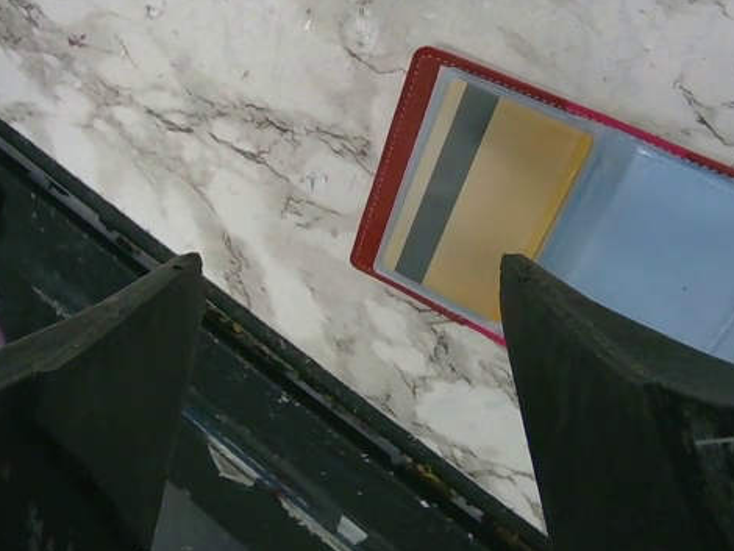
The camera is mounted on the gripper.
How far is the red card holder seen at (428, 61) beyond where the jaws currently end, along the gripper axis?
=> around 0.10 meters
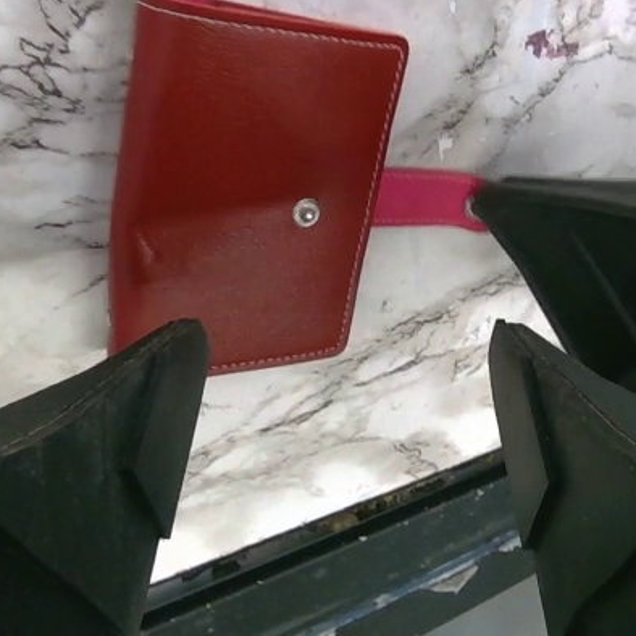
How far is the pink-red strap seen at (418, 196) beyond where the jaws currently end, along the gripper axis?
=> around 0.07 meters
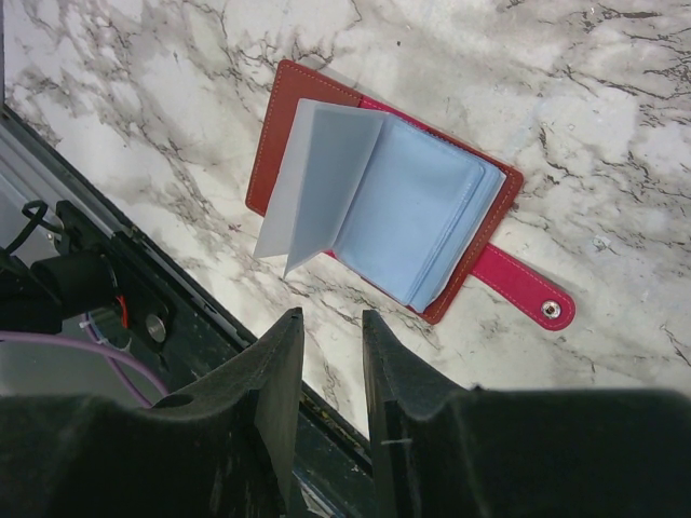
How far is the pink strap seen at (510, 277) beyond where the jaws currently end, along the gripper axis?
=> around 0.06 meters
